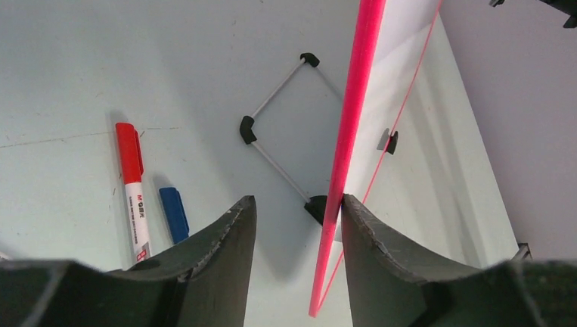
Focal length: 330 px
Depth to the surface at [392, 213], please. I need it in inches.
About 16 inches
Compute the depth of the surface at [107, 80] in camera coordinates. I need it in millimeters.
About 233 millimeters
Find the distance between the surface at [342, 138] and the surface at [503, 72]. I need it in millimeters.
About 786 millimeters
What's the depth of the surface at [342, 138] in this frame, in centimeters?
About 12 centimeters
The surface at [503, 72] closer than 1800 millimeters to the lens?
Yep
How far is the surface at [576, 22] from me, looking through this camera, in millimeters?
About 445 millimeters
